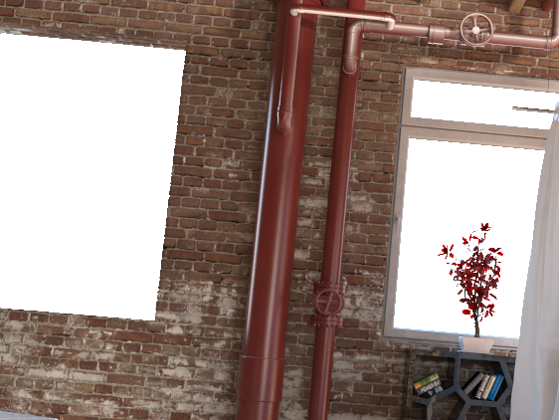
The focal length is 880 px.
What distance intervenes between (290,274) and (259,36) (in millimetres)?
1595

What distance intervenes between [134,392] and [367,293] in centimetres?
156

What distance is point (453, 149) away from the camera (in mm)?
5694

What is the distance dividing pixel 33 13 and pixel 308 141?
1957 millimetres

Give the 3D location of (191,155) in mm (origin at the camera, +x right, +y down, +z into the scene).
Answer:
(-553, -344, 5686)

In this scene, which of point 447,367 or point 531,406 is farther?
point 447,367

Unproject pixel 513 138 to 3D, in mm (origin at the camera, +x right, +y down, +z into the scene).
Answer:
(1538, -469, 5659)

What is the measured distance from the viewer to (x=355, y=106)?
17.9ft

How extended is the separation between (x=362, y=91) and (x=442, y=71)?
21.9 inches

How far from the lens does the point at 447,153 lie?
5.69 m

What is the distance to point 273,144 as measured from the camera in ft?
17.6

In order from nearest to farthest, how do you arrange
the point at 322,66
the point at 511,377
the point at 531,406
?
1. the point at 531,406
2. the point at 511,377
3. the point at 322,66

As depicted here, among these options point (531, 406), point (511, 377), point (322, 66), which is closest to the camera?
point (531, 406)

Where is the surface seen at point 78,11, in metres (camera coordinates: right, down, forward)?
(-1.29, -1.28, 5.85)

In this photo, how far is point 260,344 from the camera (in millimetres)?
5184

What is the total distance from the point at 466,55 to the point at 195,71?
5.79 ft

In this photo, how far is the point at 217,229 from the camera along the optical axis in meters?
5.61

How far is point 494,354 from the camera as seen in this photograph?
540 centimetres

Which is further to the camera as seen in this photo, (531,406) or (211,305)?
(211,305)

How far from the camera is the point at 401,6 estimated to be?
5.75 m

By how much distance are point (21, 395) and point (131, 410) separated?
0.68 meters

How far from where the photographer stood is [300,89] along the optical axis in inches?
213
